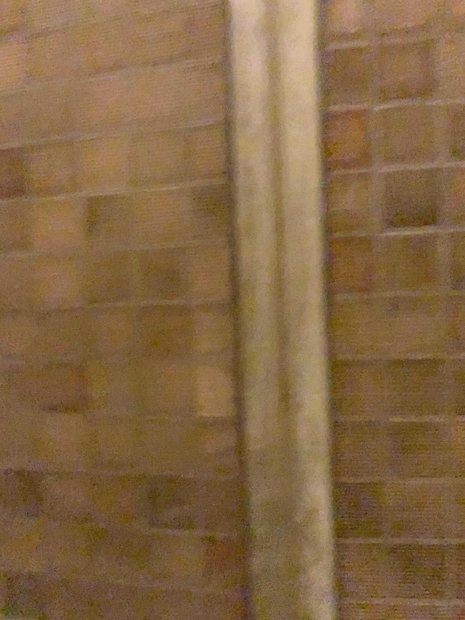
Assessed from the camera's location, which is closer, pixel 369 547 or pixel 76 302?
pixel 369 547

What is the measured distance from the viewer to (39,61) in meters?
2.58

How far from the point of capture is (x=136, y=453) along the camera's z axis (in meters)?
2.52

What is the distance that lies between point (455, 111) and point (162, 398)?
5.56 ft

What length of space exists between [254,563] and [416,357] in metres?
1.11

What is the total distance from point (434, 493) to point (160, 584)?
1264 millimetres

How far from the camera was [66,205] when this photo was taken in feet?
8.44

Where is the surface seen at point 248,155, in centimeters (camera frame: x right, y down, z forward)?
(7, -64, 233)

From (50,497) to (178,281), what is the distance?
120cm

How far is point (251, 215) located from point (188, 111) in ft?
1.76

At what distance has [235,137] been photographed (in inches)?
92.2

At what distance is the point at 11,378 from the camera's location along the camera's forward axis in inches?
105

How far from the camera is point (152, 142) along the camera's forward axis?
2.46 meters

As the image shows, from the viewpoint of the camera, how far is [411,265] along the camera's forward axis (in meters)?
2.28

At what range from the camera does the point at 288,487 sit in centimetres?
235

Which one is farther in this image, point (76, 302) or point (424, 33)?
point (76, 302)

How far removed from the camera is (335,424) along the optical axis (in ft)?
7.67

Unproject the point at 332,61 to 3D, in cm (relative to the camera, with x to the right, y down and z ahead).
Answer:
(41, -101, 228)

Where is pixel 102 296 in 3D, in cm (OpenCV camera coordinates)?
(-59, -6, 254)

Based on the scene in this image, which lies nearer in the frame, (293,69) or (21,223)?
(293,69)

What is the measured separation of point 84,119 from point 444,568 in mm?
2463
